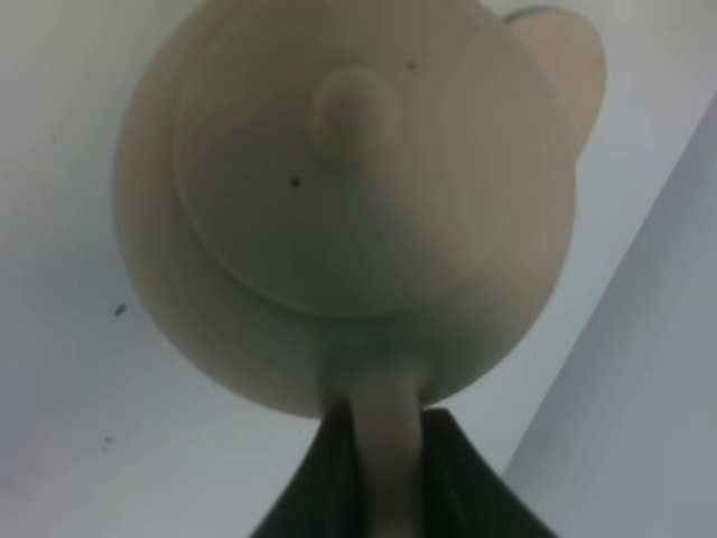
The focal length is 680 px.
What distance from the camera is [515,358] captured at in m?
0.440

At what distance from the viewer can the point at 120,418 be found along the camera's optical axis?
26.6 centimetres

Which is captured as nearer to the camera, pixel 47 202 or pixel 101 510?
pixel 47 202

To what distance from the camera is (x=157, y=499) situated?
0.303 meters

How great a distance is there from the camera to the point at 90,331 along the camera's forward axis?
0.237 meters

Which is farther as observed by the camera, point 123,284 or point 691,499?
point 691,499

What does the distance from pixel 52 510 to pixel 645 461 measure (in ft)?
1.400

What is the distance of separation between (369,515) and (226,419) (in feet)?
0.699

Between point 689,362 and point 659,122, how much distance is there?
205 mm

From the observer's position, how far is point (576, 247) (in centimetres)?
40.4

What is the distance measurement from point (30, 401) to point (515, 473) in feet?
1.478

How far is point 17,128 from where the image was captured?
0.621ft

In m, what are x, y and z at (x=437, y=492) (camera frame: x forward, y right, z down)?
(0.094, 0.010, 0.030)

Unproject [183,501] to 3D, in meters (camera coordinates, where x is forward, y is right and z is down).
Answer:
(0.314, -0.081, 0.106)

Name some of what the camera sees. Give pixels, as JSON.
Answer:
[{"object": "brown teapot", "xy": [346, 201]}]

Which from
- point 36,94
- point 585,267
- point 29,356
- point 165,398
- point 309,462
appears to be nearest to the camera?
point 309,462

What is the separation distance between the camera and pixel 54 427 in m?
0.250

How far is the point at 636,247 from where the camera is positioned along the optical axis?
18.34 inches
